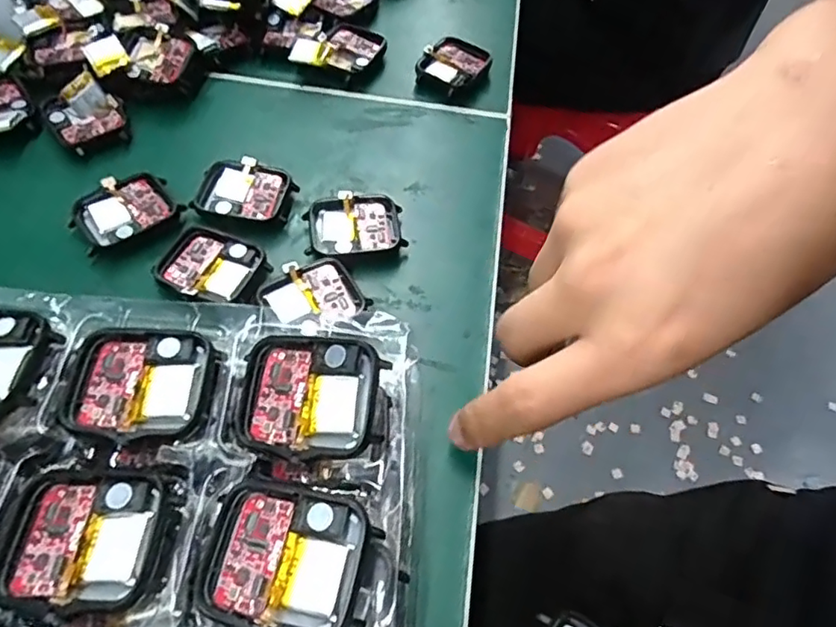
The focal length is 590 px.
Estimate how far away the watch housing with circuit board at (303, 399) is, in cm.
18.4
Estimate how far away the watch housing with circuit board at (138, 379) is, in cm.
19.0
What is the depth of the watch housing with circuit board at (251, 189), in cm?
29.6
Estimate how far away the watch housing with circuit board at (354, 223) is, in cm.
29.1
